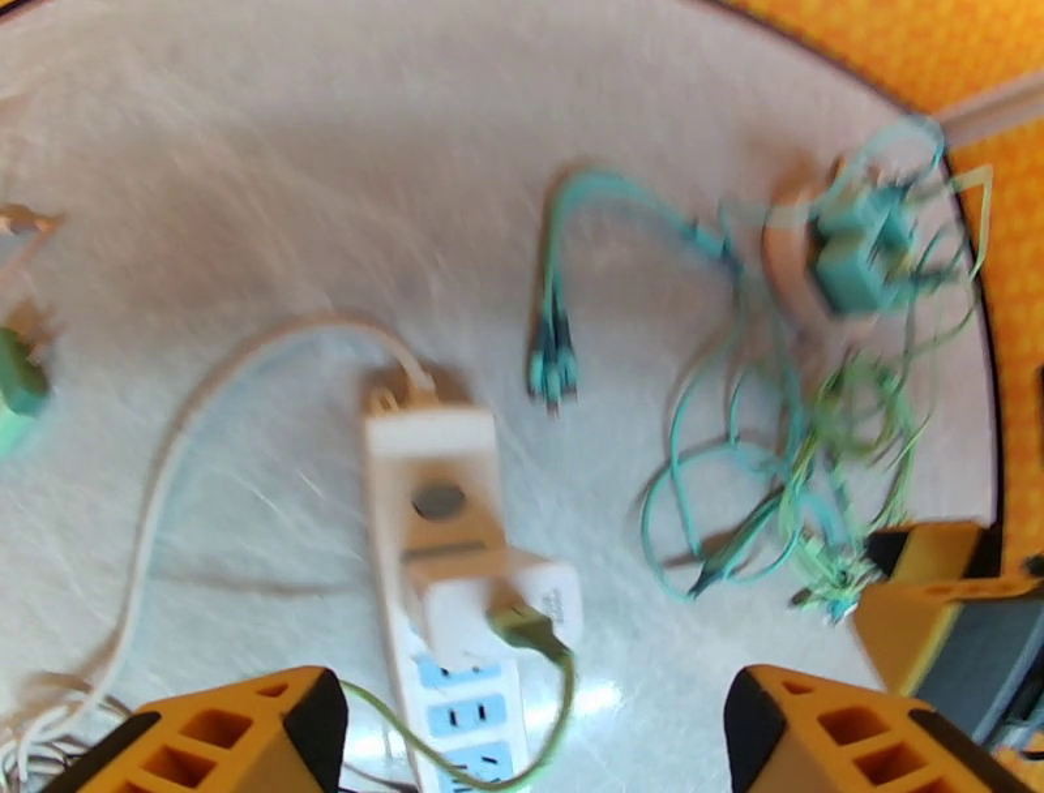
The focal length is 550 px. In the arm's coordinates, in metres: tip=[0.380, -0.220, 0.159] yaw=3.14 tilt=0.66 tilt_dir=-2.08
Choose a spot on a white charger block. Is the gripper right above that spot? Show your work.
White charger block: pixel (454, 590)
Spot straight below the gripper: (450, 601)
Gap right in the image: about 0.002 m
Gap up in the image: about 0.004 m
Image right, in the arm's axes = (cos(yaw), sin(yaw)) = (cos(3.14), sin(3.14)) = (-1.000, 0.002)
Image up, in the arm's axes = (-sin(yaw), cos(yaw)) = (-0.002, -1.000)
Move = gap right * image right + gap up * image up = 0.002 * (-1.000, 0.002) + 0.004 * (-0.002, -1.000) = (-0.002, -0.004) m
Target = tip + move = (0.380, -0.220) + (-0.002, -0.004) = (0.378, -0.224) m
Distance to move = sqrt((-0.002)^2 + (-0.004)^2) = 0.004 m
Lined up (within 0.02 m)? 0.004 < 0.02, so yes
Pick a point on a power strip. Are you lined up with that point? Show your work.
Power strip: pixel (432, 463)
Spot straight below the gripper: (450, 601)
Gap right in the image: about 0.005 m (measured parallel to the ground, though from here the point appears left of the landing spot)
Gap up in the image: about 0.041 m
Image right, in the arm's axes = (cos(yaw), sin(yaw)) = (cos(3.14), sin(3.14)) = (-1.000, 0.002)
Image up, in the arm's axes = (-sin(yaw), cos(yaw)) = (-0.002, -1.000)
Move = gap right * image right + gap up * image up = 0.005 * (-1.000, 0.002) + 0.041 * (-0.002, -1.000) = (-0.005, -0.041) m
Target = tip + move = (0.380, -0.220) + (-0.005, -0.041) = (0.375, -0.261) m
Distance to move = sqrt((-0.005)^2 + (-0.041)^2) = 0.041 m
Lined up (within 0.02 m)? 0.041 >= 0.02, so no
